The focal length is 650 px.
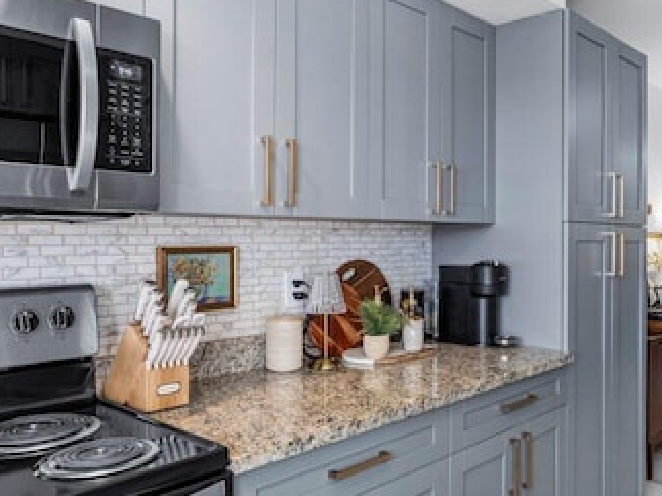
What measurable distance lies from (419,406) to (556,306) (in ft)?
3.04

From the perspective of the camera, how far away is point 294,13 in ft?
6.37

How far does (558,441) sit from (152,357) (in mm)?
1524

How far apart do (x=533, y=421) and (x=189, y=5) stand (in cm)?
170

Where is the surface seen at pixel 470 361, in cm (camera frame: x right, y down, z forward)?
(50, 41, 226)

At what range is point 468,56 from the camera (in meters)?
2.51

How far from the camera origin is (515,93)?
257cm

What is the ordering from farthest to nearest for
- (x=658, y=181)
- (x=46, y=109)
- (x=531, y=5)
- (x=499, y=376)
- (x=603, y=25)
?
1. (x=658, y=181)
2. (x=603, y=25)
3. (x=531, y=5)
4. (x=499, y=376)
5. (x=46, y=109)

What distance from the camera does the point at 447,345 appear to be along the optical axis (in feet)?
8.59

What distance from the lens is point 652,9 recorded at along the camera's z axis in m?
3.41

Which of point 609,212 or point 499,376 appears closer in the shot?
point 499,376

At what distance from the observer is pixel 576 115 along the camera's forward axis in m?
2.45

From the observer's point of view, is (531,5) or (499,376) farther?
(531,5)

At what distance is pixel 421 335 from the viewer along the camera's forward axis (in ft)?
7.99

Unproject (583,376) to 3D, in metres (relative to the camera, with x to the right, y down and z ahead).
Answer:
(1.02, 0.52, 2.49)

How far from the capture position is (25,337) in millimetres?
1698

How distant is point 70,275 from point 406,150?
3.66ft

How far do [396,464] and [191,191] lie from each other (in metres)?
0.89

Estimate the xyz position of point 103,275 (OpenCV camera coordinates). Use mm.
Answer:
(-608, 78, 1906)

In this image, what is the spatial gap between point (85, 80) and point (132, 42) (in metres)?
0.20

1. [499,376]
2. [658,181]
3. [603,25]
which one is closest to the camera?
[499,376]

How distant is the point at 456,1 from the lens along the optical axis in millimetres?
2413

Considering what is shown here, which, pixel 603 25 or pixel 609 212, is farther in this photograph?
pixel 603 25
